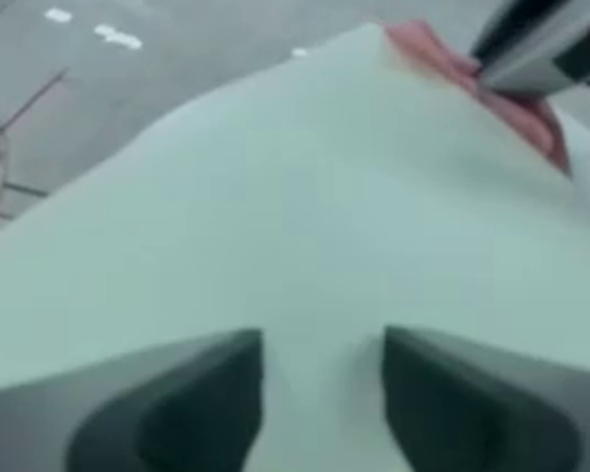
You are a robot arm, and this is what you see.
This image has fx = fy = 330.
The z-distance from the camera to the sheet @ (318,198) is 0.132 metres.
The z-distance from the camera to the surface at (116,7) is 1.251 metres.
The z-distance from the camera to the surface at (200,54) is 1.131 metres.
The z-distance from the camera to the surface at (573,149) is 0.207 metres.
